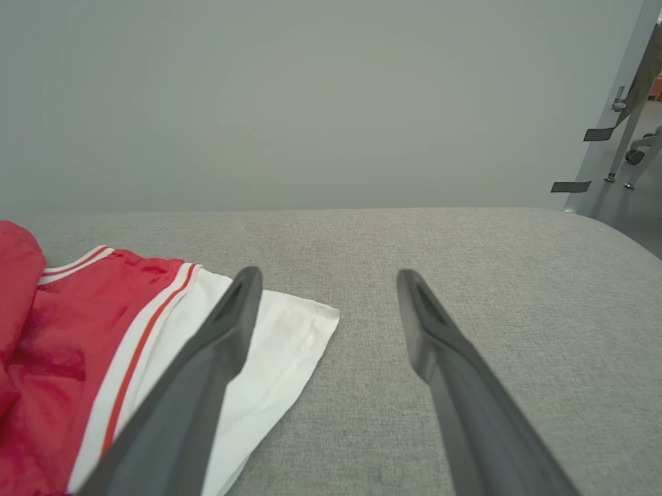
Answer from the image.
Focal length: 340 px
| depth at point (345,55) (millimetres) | 485 |
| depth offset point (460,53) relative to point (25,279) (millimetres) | 257 |
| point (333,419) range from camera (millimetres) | 173 |
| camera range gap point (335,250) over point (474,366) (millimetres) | 232 |
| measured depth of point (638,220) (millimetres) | 1150 |
